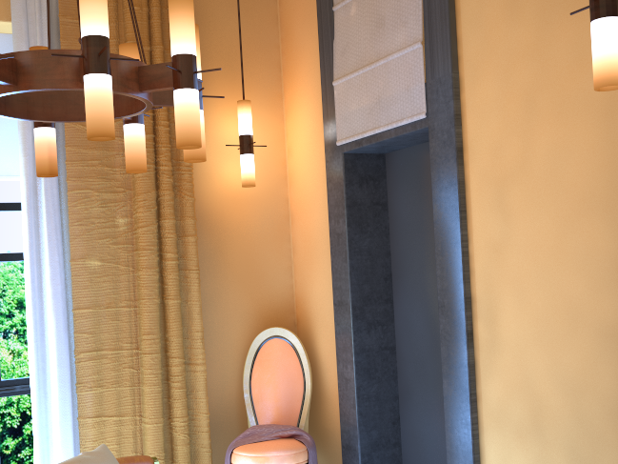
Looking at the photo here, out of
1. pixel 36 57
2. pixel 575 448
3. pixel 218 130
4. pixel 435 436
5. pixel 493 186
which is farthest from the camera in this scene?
pixel 218 130

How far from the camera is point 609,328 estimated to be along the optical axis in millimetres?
3173

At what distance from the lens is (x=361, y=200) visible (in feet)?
16.2

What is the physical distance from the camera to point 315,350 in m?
5.35

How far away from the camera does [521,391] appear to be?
3.62 metres

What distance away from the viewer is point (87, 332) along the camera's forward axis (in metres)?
4.82

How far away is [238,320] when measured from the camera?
5.40m

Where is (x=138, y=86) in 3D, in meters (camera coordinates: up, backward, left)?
(0.51, -3.01, 0.60)

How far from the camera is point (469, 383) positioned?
153 inches

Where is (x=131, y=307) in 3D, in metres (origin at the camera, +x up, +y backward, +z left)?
(-0.44, -4.95, 1.04)

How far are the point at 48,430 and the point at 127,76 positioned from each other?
2588 millimetres

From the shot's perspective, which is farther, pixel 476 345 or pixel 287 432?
pixel 287 432

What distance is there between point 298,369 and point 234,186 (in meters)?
1.24

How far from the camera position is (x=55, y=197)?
479cm

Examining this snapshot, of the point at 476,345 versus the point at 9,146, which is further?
the point at 9,146

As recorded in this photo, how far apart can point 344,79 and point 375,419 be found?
1.96m

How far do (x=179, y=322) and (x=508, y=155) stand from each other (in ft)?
7.45

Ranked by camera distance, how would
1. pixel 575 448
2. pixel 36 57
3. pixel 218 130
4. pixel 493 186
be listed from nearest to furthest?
pixel 36 57 → pixel 575 448 → pixel 493 186 → pixel 218 130

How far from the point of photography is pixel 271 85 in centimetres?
561

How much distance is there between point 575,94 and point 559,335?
0.96 meters

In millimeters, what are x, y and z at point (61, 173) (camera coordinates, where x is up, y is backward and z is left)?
(332, -4899, 1425)

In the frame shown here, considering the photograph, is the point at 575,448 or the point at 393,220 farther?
the point at 393,220

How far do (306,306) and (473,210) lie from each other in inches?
72.2
